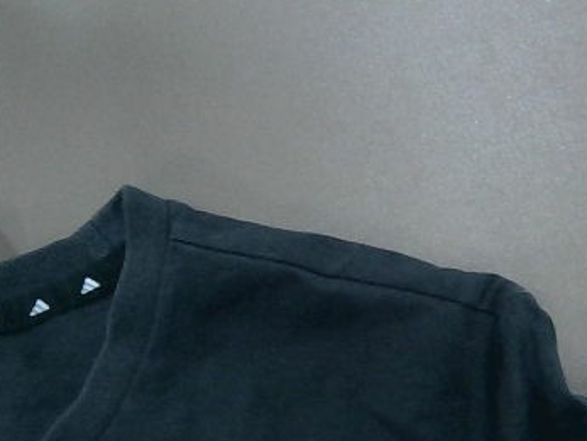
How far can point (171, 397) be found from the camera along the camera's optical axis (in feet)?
0.843

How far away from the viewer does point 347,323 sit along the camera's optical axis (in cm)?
25.4

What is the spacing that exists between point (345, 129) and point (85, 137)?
0.310 feet

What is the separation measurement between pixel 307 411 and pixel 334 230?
0.205 ft

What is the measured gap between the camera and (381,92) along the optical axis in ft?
0.925

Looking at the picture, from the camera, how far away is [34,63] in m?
0.303

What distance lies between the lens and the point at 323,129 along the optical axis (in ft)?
0.922

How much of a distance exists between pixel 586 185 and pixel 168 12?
16.5 centimetres

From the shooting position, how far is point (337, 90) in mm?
285

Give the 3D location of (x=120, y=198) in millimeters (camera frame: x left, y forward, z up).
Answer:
(59, 273, 7)

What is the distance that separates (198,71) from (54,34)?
0.058 meters

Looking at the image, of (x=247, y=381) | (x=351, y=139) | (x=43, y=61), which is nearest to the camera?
(x=247, y=381)

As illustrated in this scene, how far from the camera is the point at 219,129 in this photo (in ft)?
0.939

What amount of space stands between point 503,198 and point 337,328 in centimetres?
7.2

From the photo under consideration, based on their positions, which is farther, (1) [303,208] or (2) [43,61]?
(2) [43,61]

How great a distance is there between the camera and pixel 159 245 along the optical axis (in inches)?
10.38

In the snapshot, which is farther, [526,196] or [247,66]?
[247,66]

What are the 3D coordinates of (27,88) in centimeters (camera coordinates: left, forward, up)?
(9.8, 30.0, 4.8)

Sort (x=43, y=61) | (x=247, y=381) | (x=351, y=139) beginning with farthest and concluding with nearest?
(x=43, y=61) → (x=351, y=139) → (x=247, y=381)

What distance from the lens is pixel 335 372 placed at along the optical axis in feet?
0.827

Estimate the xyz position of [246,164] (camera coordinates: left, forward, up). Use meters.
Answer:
(0.017, 0.281, 0.020)

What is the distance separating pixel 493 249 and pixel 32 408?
6.41 inches
